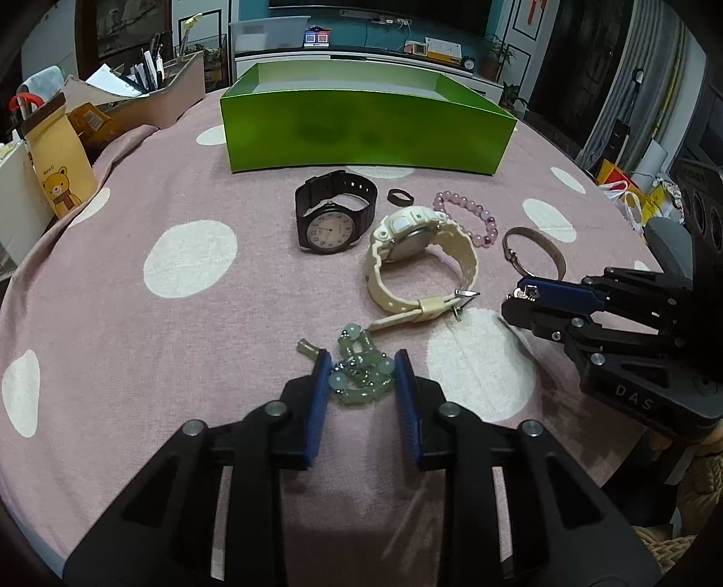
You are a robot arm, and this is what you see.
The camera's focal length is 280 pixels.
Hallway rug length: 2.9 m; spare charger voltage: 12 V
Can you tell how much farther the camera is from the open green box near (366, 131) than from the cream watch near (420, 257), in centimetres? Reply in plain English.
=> Along the optical axis, the open green box near (366, 131) is offset behind the cream watch near (420, 257) by 3.3 cm.
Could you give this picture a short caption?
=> Robotic grippers reach for jewelry and watches on a pink polka-dot tablecloth.
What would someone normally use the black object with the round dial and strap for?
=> Telling the time
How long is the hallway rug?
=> The hallway rug is 2.9 m long.
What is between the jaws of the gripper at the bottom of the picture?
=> A green beaded bracelet
